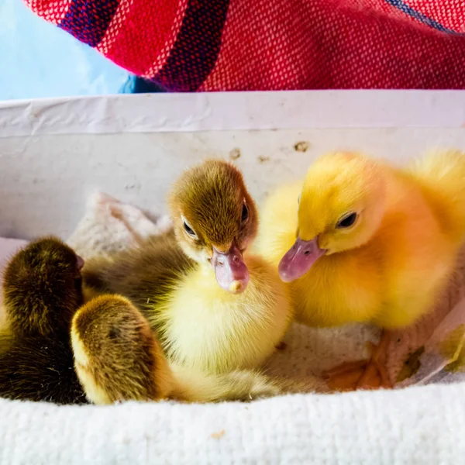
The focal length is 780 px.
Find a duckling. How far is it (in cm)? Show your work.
Location: (204, 277)
Edge pixels: (179, 178), (227, 372)
Size in the image = sqrt((227 - 179)^2 + (372 - 178)^2) = 200 px
Actual size ≈ 7.5 cm
Depth = focal length * actual size / size in the image = 780 * 7.5 / 200 = 29.2 cm
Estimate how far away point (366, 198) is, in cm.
28.7
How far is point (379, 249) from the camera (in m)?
0.310
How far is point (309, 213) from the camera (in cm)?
28.4
